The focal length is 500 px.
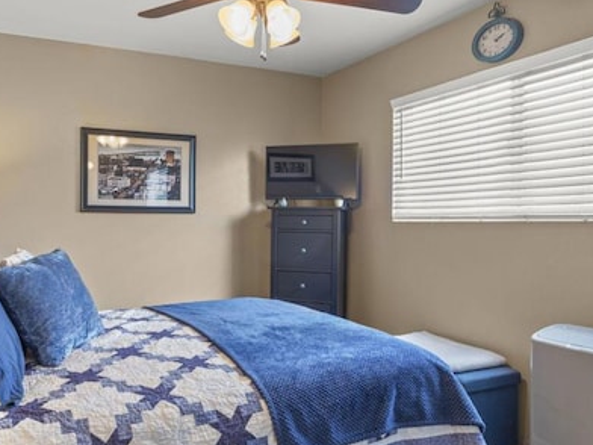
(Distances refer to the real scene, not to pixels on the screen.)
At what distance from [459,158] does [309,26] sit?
1292mm

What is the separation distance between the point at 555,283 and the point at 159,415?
7.17 ft

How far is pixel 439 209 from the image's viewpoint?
3.40 m

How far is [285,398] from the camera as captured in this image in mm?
1517

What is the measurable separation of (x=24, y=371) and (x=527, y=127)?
8.81 ft

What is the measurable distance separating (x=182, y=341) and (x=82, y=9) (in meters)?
2.21

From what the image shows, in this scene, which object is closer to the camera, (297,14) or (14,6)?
(297,14)

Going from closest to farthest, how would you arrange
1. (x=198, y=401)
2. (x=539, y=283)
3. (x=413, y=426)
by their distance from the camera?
(x=198, y=401) < (x=413, y=426) < (x=539, y=283)

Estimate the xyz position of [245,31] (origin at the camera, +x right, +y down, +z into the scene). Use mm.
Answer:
(-219, -810, 2108)

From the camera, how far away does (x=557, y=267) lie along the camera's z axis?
2704 mm

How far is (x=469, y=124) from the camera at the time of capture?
10.5ft

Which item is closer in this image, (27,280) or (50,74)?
(27,280)

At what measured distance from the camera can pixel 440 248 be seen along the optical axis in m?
3.39

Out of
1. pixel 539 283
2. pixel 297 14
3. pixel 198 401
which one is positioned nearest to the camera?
pixel 198 401

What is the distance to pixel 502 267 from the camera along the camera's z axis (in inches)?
117

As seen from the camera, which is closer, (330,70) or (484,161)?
(484,161)

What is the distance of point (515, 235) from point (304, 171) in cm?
167

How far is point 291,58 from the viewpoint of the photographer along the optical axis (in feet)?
13.2

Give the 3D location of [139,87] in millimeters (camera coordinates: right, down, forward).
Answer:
(-1208, -1040, 3741)

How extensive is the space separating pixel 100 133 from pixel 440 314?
269 cm

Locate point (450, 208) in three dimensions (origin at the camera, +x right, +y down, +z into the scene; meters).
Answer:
(0.97, -0.09, 3.33)

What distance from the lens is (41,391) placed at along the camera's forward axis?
4.43ft

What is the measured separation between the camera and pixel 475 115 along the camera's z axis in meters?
3.16
